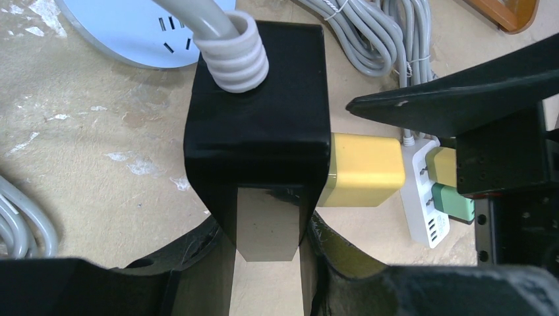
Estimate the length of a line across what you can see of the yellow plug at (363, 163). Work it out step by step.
Actual size: about 3.5 cm
Opposite edges: (360, 206), (366, 135)
Apparent size = sqrt((366 - 360)^2 + (206 - 135)^2) = 71 px
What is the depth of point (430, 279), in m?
0.032
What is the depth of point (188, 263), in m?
0.072
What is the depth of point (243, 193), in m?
0.073
